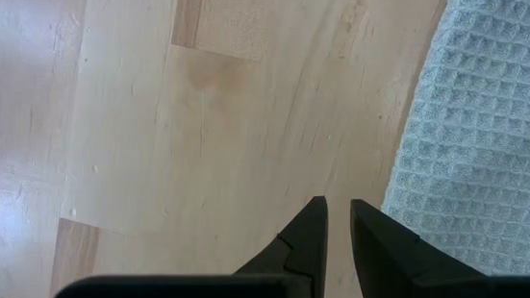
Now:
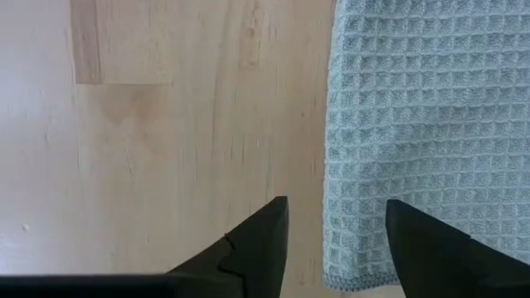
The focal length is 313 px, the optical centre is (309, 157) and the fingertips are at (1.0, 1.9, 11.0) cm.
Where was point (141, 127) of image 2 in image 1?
[222, 97]
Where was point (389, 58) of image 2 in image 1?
[483, 79]
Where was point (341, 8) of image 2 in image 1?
[448, 20]
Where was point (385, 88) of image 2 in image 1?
[472, 109]
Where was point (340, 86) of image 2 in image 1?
[429, 98]
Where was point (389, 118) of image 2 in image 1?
[471, 140]
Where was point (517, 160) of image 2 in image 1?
out of view
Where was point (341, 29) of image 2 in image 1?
[443, 41]
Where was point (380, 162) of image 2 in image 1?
[453, 181]
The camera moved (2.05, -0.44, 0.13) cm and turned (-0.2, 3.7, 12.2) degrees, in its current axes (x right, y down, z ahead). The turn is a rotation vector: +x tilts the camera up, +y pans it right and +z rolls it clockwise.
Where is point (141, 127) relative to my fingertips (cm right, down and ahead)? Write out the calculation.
In image 1: (222, 97)
Lens distortion: small
With the camera's turn undone = (222, 97) rotated by (0.2, -3.7, -12.2) degrees = (189, 117)
Disparity in x = 189 - 141 = 48 px
Pixels from centre = 189 - 309 = -120 px
Depth = (focal length * move right - pixels from centre * move ahead) / disparity = (313 * 2.05 - (-120) * 0.13) / 48 = (641.65 - (-15.6)) / 48 = 657.25 / 48 = 13.7 cm
Right of the camera = (x - centre x) * depth / focal length = (141 - 309) * 13.7 / 313 = -7.4 cm
Down from the camera = (y - centre y) * depth / focal length = (127 - 157) * 13.7 / 313 = -1.3 cm
From the fingertips = (right, down, depth) - fingertips = (-7.4, -1.3, 13.7) - (1.0, 1.9, 11.0) = (-8.4, -3.2, 2.7) cm
Would closing now pinch that exact spot? no
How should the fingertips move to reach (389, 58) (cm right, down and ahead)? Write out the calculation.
In image 1: (483, 79)
Lens distortion: small
With the camera's turn undone = (483, 79) rotated by (0.2, -3.7, -12.2) degrees = (438, 48)
Disparity in x = 438 - 389 = 49 px
Pixels from centre = 438 - 309 = 129 px
Depth = (focal length * move right - pixels from centre * move ahead) / disparity = (313 * 2.05 - 129 * 0.13) / 49 = (641.65 - 16.77) / 49 = 624.88 / 49 = 12.8 cm
Right of the camera = (x - centre x) * depth / focal length = (389 - 309) * 12.8 / 313 = 3.3 cm
Down from the camera = (y - centre y) * depth / focal length = (58 - 157) * 12.8 / 313 = -4.0 cm
From the fingertips = (right, down, depth) - fingertips = (3.3, -4.0, 12.8) - (1.0, 1.9, 11.0) = (2.3, -5.9, 1.8) cm
Would closing now pinch that exact spot? no
